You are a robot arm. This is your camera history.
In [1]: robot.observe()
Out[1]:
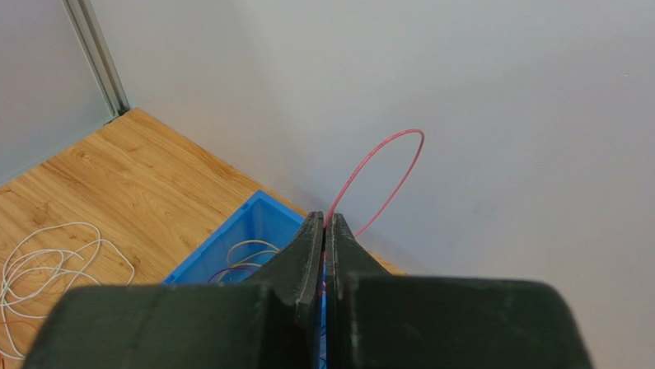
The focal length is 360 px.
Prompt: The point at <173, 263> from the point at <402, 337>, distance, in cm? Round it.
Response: Approximately 59 centimeters

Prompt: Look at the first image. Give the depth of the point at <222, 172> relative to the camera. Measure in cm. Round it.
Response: Approximately 68 centimeters

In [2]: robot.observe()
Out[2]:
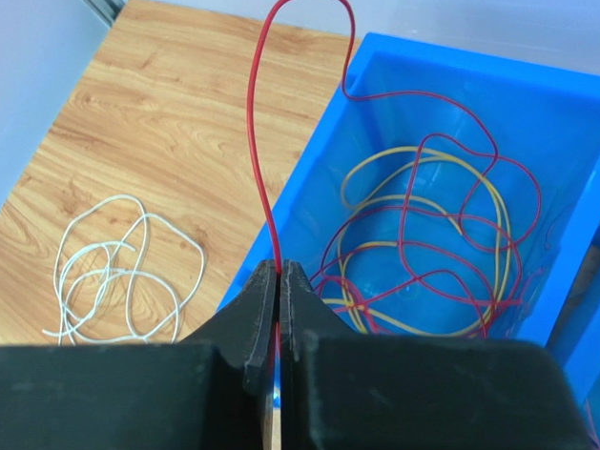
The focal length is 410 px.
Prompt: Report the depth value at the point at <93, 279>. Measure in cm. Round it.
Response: Approximately 41 centimeters

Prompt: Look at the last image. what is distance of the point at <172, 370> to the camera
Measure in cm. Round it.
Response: Approximately 3 centimeters

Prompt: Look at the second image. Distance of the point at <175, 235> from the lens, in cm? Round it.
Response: Approximately 40 centimeters

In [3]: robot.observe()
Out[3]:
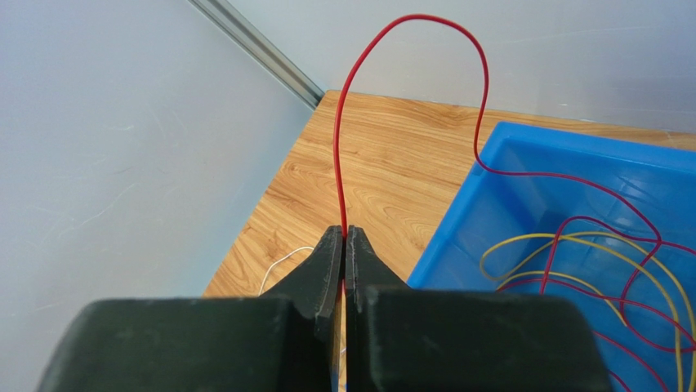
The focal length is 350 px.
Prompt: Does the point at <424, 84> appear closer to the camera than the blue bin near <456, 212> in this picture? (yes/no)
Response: No

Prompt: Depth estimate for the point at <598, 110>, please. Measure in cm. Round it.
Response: Approximately 29 centimeters

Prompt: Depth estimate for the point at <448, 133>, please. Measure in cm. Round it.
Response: Approximately 41 centimeters

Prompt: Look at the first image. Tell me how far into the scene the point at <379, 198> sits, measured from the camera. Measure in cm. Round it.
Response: Approximately 51 centimeters

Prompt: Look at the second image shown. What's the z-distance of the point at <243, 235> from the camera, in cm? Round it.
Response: Approximately 37 centimeters

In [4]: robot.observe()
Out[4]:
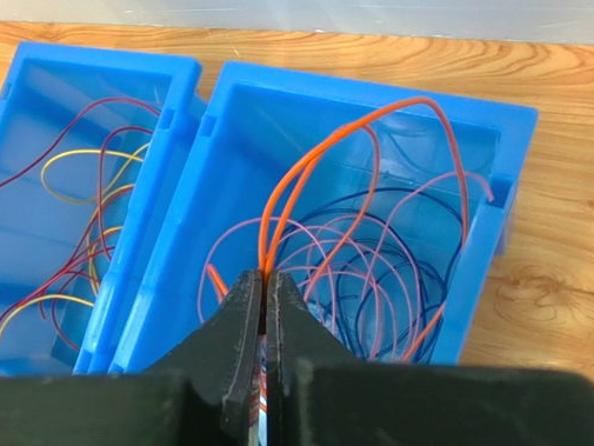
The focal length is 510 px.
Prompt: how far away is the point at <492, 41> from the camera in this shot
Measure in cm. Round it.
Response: Approximately 33 centimeters

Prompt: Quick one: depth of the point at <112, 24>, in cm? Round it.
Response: Approximately 46 centimeters

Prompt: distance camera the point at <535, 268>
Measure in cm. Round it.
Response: Approximately 29 centimeters

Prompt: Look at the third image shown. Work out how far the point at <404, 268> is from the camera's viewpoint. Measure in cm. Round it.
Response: Approximately 37 centimeters

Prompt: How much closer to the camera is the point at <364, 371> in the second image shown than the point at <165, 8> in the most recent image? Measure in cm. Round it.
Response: 37 centimeters

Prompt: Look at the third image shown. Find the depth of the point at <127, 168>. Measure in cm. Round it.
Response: Approximately 52 centimeters

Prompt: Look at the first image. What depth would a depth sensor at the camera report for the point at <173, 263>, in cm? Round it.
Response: Approximately 55 centimeters

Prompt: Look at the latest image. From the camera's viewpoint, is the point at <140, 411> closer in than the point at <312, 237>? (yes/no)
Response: Yes

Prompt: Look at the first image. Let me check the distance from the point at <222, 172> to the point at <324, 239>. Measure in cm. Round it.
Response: Approximately 60 centimeters

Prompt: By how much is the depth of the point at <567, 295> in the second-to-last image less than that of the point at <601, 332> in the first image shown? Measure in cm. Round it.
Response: 19 centimeters

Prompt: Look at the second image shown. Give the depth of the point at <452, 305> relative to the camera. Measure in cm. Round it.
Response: Approximately 30 centimeters

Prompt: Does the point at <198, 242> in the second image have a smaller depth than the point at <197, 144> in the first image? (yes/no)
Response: Yes

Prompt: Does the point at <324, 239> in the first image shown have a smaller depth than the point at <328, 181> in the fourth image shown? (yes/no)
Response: Yes

